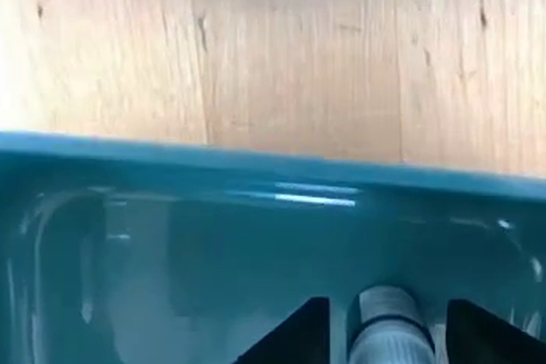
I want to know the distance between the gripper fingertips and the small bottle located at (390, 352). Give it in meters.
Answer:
approx. 0.015 m
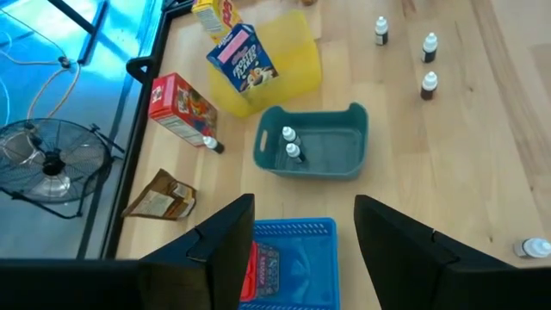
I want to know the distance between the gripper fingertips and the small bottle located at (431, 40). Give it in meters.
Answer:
approx. 0.388 m
